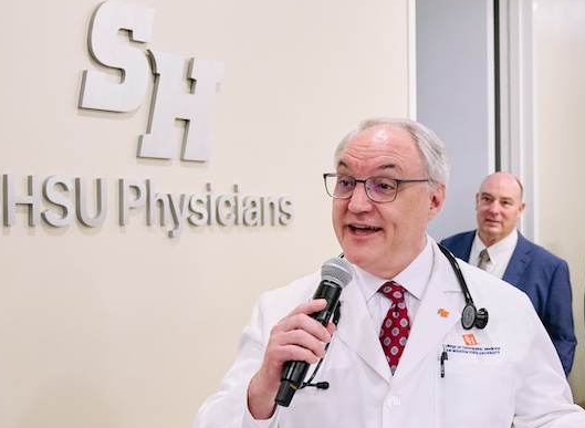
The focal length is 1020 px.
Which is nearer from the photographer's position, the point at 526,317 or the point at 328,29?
the point at 526,317

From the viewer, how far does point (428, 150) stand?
6.74 feet

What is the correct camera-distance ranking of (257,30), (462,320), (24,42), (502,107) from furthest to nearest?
1. (502,107)
2. (257,30)
3. (24,42)
4. (462,320)

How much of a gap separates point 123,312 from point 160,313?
0.14 meters

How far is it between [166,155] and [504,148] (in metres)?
2.50

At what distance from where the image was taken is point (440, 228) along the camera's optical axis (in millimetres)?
5156

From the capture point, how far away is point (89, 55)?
2.70 meters

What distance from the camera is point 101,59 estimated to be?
270cm

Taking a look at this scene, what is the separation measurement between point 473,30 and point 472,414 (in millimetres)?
3235

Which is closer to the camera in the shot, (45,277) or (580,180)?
(45,277)

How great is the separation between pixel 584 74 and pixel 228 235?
309cm

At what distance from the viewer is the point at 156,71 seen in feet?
9.40

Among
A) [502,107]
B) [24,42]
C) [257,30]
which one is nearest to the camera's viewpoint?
[24,42]

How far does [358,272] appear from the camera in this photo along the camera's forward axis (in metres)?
2.11

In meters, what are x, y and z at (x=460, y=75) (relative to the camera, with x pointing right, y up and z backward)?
(0.82, 0.67, -4.94)

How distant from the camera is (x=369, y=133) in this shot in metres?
2.05

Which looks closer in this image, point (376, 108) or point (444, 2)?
point (376, 108)

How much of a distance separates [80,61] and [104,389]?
2.82ft

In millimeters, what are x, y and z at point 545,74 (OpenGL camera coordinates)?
(1270, 700, -5070)

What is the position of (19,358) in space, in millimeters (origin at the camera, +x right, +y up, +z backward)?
(-661, -352, -2498)

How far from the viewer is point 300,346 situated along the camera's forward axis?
1644mm

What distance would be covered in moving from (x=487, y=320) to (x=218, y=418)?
0.59 meters

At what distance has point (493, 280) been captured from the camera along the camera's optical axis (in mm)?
2216
